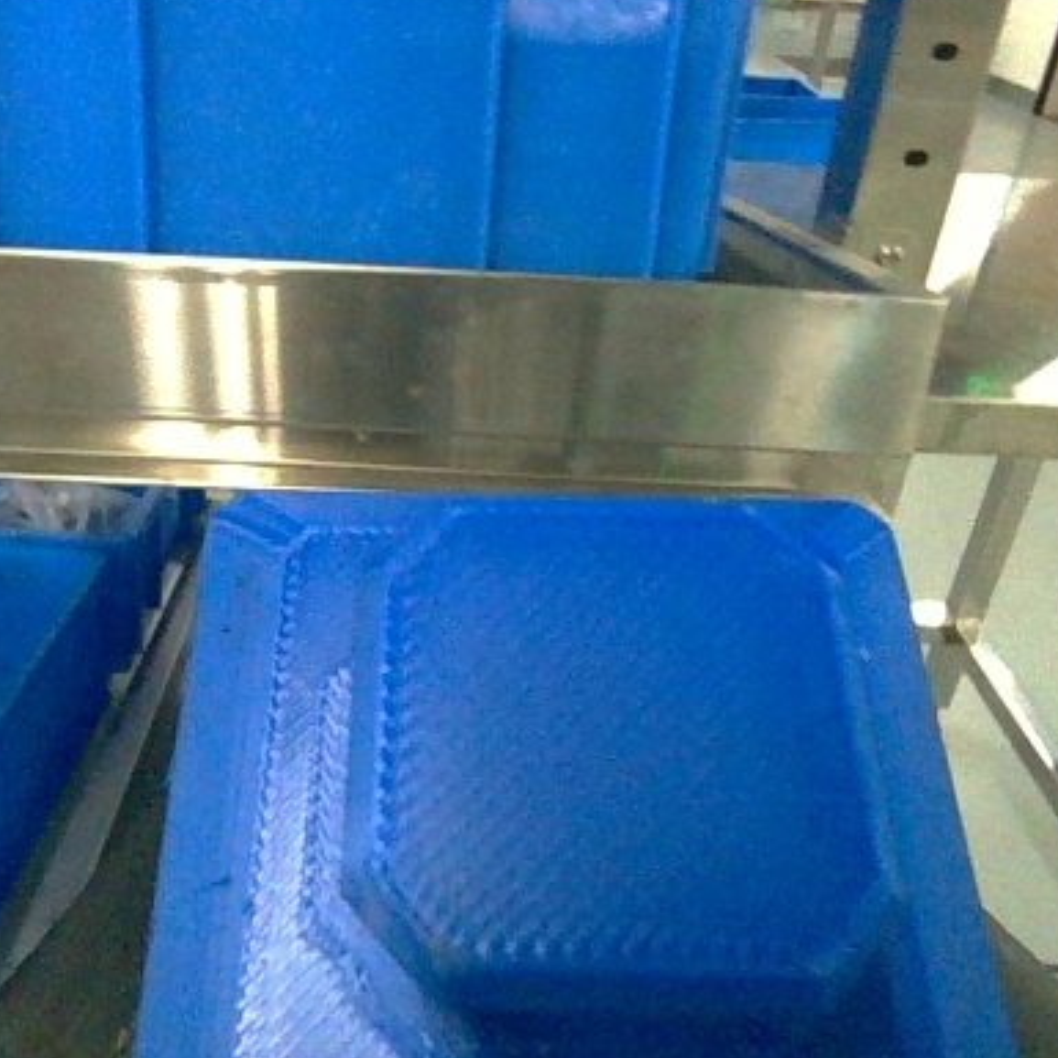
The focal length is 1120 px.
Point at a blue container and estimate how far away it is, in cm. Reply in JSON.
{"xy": [564, 842], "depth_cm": 6.3}
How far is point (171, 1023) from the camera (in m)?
0.06
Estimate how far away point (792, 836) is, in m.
0.06
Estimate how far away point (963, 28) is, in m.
0.51
